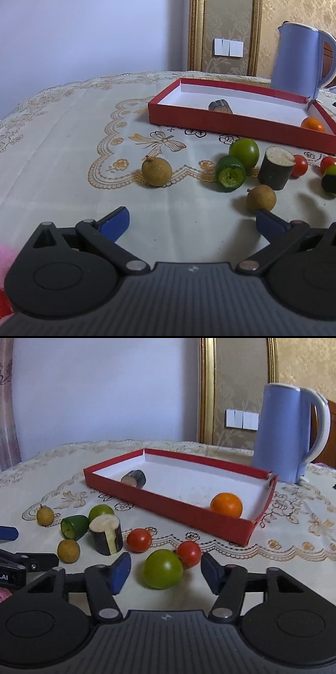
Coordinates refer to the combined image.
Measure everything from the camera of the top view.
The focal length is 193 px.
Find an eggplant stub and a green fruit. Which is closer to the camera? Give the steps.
Eggplant stub: at (276, 168), depth ≈ 17.2 cm
Green fruit: at (244, 152), depth ≈ 19.6 cm
Compare the depths: 17.2 < 19.6
Answer: eggplant stub
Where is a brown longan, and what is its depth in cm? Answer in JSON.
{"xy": [261, 198], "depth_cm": 15.1}
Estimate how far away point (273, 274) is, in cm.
5.3
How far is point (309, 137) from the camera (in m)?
0.24
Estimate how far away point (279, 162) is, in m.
0.17
